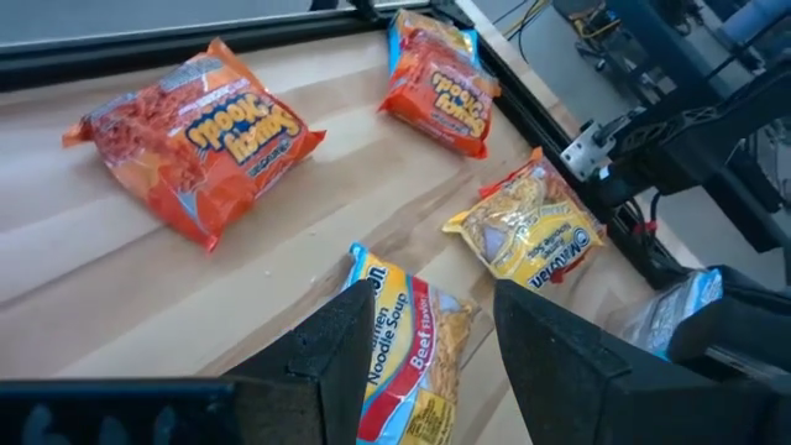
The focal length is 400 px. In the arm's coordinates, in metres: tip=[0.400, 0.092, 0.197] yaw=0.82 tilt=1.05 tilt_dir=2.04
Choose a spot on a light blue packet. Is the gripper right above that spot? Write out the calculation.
Light blue packet: pixel (402, 324)
Going straight down, the gripper lands at: (257, 411)
Gap right in the image ≈ 0.083 m
Gap up in the image ≈ 0.059 m
Image right, in the arm's axes = (cos(yaw), sin(yaw)) = (cos(0.82), sin(0.82)) = (0.682, 0.731)
Image up, in the arm's axes = (-sin(yaw), cos(yaw)) = (-0.731, 0.682)
Move = gap right × image right + gap up × image up = 0.083 × (0.682, 0.731) + 0.059 × (-0.731, 0.682) = (0.013, 0.101) m
Goal = tip + move = (0.400, 0.092) + (0.013, 0.101) = (0.413, 0.193) m
Length of the move = √(0.013² + 0.101²) = 0.102 m
Lined up (within 0.02 m)? 0.102 ≥ 0.02, so no
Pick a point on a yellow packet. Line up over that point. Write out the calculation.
Yellow packet: pixel (532, 229)
Going straight down, the gripper lands at: (257, 411)
Gap right in the image ≈ 0.223 m
Gap up in the image ≈ 0.178 m
Image right, in the arm's axes = (cos(yaw), sin(yaw)) = (cos(0.82), sin(0.82)) = (0.682, 0.731)
Image up, in the arm's axes = (-sin(yaw), cos(yaw)) = (-0.731, 0.682)
Move = gap right × image right + gap up × image up = 0.223 × (0.682, 0.731) + 0.178 × (-0.731, 0.682) = (0.022, 0.284) m
Goal = tip + move = (0.400, 0.092) + (0.022, 0.284) = (0.422, 0.376) m
Length of the move = √(0.022² + 0.284²) = 0.285 m
Already lined up (within 0.02 m)? 0.285 ≥ 0.02, so no
